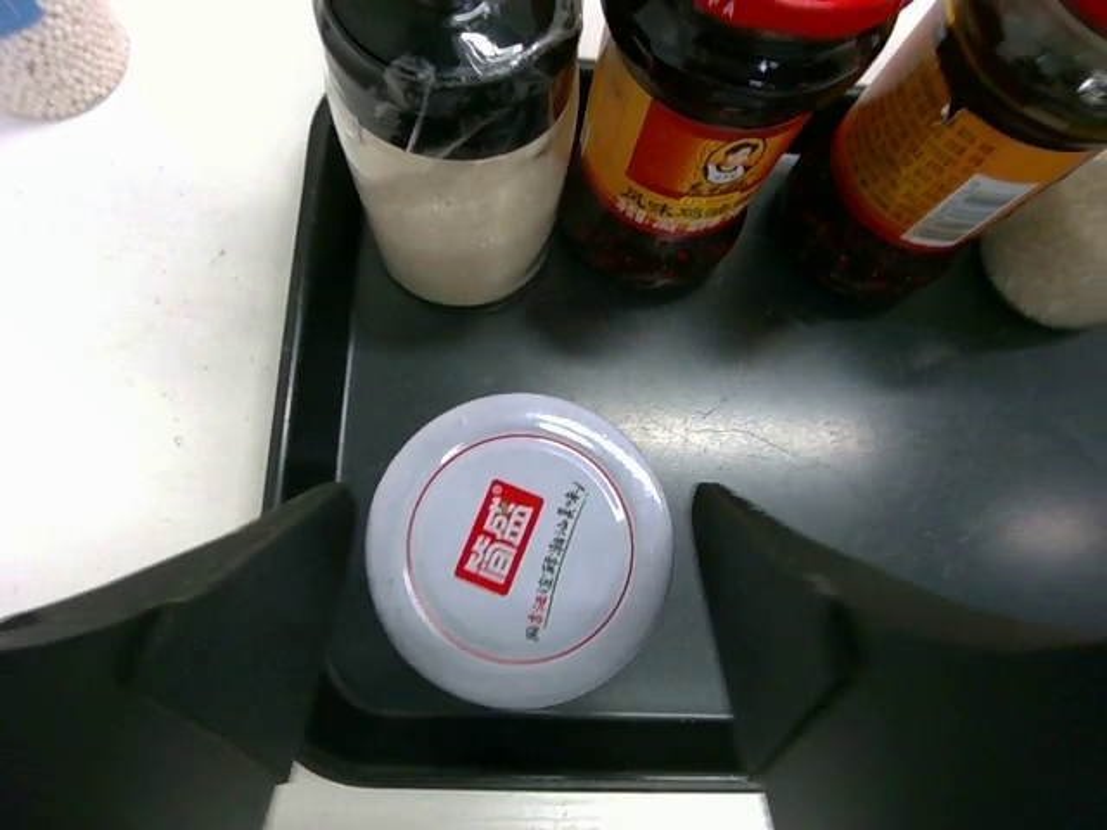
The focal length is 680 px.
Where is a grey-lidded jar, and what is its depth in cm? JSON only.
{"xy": [452, 94], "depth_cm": 13.9}
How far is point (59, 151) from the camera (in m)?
0.243
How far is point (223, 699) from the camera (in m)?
0.094
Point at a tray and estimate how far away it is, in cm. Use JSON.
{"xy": [843, 422], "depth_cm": 24.4}
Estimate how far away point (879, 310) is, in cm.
25.5
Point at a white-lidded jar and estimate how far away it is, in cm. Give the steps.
Location: (521, 531)
Endpoints: (518, 395), (518, 708)
Size in the image = 708 - 395 = 313 px
Real size ~ 5.9 cm
Depth = focal length * real size / size in the image = 680 * 5.9 / 313 = 12.8 cm
